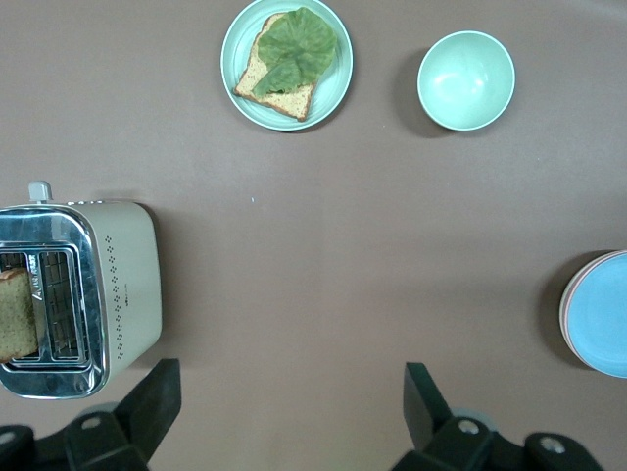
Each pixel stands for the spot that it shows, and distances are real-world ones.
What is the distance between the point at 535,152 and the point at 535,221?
0.107m

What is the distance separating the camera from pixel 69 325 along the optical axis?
1.587 ft

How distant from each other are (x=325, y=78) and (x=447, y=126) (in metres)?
0.195

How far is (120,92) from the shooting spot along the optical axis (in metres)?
0.603

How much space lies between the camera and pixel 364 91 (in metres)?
0.585

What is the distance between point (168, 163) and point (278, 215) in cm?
19.7

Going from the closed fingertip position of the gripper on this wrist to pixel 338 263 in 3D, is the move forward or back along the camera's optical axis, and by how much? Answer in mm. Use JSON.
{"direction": "forward", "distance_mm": 457}

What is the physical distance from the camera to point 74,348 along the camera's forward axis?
1.590ft

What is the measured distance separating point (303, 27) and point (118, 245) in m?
0.404

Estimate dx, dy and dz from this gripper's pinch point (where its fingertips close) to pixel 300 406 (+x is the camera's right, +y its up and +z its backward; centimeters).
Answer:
(-1.8, -22.7, -49.2)

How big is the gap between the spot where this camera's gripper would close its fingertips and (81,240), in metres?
0.404

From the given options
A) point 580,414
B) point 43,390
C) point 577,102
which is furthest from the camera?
point 580,414

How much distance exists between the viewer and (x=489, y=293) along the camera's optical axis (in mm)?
616

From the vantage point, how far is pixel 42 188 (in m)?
0.501

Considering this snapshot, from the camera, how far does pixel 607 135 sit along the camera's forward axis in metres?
0.577

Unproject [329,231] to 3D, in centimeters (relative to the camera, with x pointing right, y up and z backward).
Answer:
(2.1, 1.4, -61.5)

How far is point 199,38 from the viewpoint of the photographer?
1.926 ft

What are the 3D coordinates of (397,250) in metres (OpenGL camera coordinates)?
(0.130, -0.018, -0.614)

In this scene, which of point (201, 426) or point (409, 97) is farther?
point (201, 426)

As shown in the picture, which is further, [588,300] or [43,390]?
[588,300]

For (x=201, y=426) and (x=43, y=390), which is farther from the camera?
(x=201, y=426)

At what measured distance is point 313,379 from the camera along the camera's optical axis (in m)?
0.649

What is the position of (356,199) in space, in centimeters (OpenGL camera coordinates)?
(6.3, 6.4, -60.7)

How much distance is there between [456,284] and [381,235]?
0.146 m

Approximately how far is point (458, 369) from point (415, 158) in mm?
357

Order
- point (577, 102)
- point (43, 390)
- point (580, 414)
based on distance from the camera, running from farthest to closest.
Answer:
point (580, 414) > point (577, 102) > point (43, 390)

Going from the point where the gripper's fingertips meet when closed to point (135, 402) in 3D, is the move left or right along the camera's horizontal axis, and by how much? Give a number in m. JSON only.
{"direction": "left", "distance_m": 0.046}
